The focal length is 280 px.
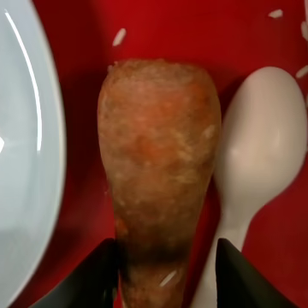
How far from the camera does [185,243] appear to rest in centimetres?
8.4

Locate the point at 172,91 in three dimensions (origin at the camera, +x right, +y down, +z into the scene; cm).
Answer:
(0.4, -1.4, 6.4)

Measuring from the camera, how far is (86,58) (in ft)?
0.327

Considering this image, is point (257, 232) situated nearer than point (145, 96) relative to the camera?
No

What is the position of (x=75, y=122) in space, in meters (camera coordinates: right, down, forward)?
(-0.029, -0.012, 0.105)

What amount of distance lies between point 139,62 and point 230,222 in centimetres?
6.9

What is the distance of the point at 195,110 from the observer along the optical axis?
6.4cm

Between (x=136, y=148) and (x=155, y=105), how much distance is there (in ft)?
0.037

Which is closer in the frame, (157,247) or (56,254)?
(157,247)

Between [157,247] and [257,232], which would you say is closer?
[157,247]

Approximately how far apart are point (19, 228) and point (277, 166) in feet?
0.323

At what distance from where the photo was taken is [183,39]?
98 millimetres

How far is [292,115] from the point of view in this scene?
91 millimetres

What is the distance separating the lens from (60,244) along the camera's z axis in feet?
0.380

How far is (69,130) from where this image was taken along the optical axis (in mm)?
106

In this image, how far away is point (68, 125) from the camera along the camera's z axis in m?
0.105

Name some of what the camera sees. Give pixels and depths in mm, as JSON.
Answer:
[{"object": "orange-brown carrot", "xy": [155, 162], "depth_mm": 68}, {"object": "white plastic spoon", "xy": [258, 128], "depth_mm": 90}]

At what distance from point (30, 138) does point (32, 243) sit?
0.040 meters
